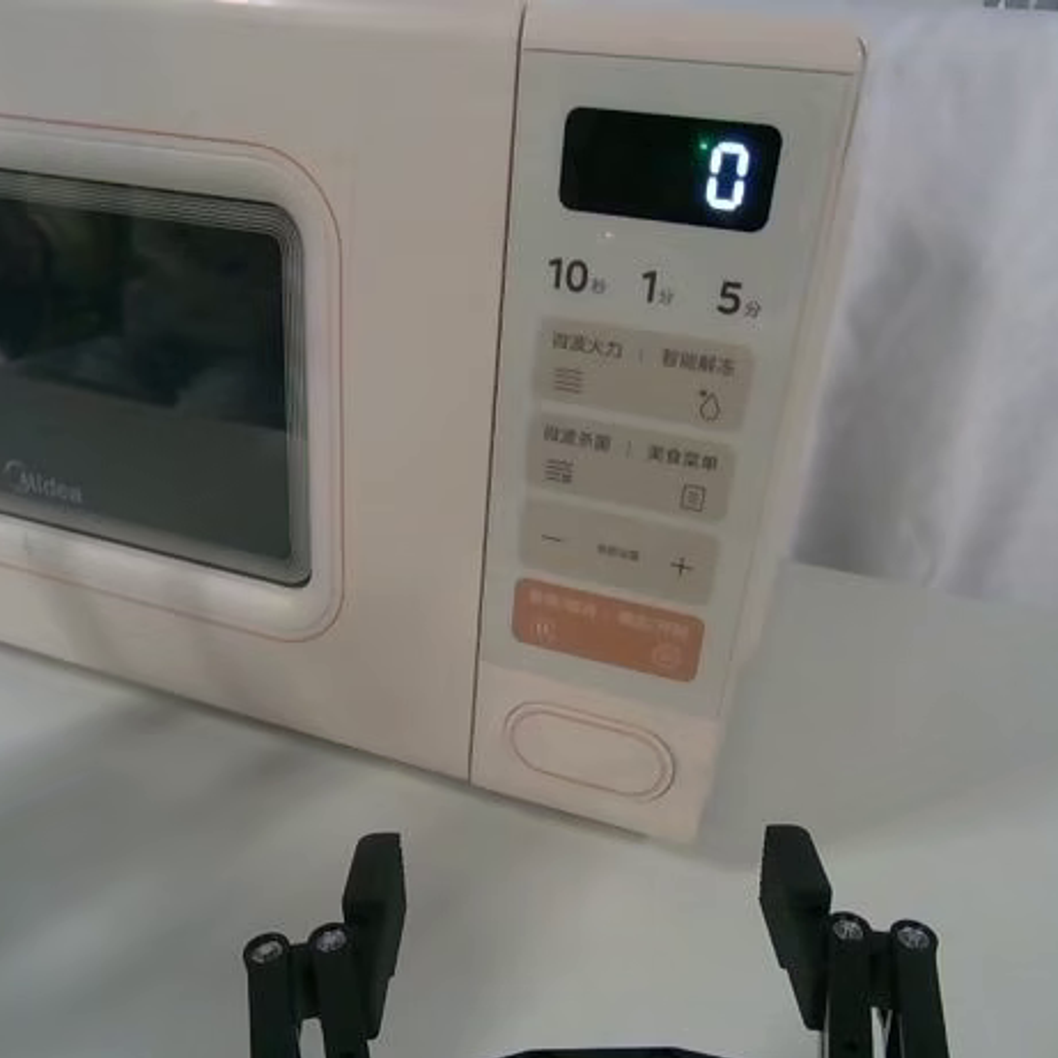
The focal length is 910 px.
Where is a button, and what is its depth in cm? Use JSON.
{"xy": [565, 744], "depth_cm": 29.5}
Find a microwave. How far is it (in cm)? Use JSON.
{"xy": [324, 368], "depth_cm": 26.9}
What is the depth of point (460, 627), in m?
0.289
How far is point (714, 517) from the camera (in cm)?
24.8
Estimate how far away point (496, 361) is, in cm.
25.0
